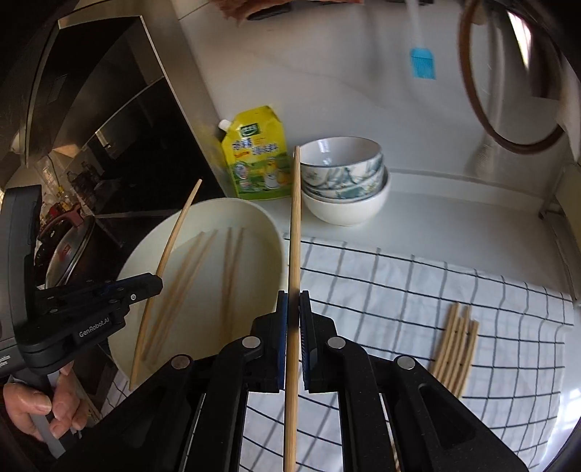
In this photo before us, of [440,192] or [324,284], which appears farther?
[440,192]

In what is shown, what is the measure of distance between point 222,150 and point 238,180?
0.235ft

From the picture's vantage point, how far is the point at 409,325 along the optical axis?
0.224 m

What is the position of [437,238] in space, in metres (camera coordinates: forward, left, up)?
(0.287, -0.221, 0.013)

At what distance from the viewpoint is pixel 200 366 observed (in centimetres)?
6.9

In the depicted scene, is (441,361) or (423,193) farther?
(423,193)

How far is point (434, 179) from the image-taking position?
0.316 metres

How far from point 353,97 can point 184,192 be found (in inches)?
14.60

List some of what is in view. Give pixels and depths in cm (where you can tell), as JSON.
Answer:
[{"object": "wooden hoop", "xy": [508, 138]}, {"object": "yellow refill pouch", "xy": [254, 156], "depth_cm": 38.2}, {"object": "basin", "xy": [268, 225], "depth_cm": 28.3}, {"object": "blue silicone brush", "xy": [423, 63]}, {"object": "checked cloth", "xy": [417, 290], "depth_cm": 24.3}, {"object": "metal pot lid", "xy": [69, 251]}]

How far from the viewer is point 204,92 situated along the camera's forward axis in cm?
30.2

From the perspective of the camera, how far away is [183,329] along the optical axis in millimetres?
263

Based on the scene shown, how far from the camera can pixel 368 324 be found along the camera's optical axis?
9.42 inches

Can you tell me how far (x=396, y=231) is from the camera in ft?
1.034

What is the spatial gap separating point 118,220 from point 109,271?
1.334 feet

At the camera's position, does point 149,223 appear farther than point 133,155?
Yes

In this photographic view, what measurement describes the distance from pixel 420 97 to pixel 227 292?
0.392 meters

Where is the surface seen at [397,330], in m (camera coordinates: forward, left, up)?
(0.225, -0.122, -0.096)

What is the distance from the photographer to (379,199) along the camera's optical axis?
0.267 m
